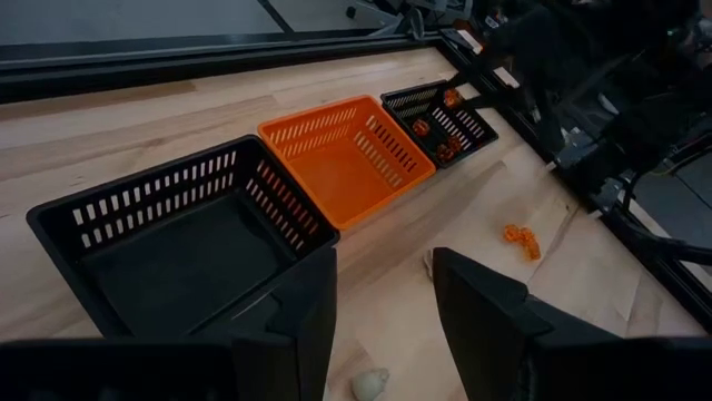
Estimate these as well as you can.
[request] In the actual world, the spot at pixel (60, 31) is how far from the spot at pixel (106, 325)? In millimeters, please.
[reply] 1598 millimeters
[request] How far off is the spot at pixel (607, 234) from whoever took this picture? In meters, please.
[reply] 0.595 meters
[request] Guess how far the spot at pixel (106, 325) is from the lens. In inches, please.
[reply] 7.2 inches
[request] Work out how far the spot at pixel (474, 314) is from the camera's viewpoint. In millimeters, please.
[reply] 79 millimeters
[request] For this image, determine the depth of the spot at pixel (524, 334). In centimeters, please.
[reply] 6.0 centimeters
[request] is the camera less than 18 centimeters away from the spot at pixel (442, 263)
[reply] yes
